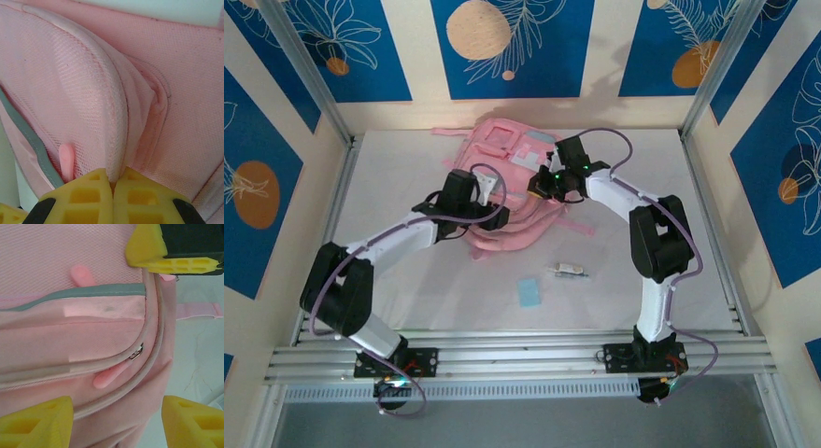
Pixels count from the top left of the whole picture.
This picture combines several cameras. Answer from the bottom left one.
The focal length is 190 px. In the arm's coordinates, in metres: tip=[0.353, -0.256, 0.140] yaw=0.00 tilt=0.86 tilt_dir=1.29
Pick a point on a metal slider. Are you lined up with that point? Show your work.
Metal slider: pixel (137, 351)
Going straight down, the gripper lands at: (100, 406)
Offset right in the image: about 0.025 m
Offset up in the image: about 0.038 m
Image right, in the arm's axes = (cos(yaw), sin(yaw)) = (cos(0.00), sin(0.00)) = (1.000, 0.000)
Image up, in the arm's axes = (-sin(yaw), cos(yaw)) = (0.000, 1.000)
Move = offset right * image right + offset up * image up = 0.025 * (1.000, 0.000) + 0.038 * (0.000, 1.000) = (0.025, 0.038) m
Goal = tip + move = (0.353, -0.256) + (0.025, 0.038) = (0.378, -0.218) m
Length of the move = sqrt(0.025^2 + 0.038^2) = 0.045 m
Lined up (within 0.02 m)? 0.045 >= 0.02, so no
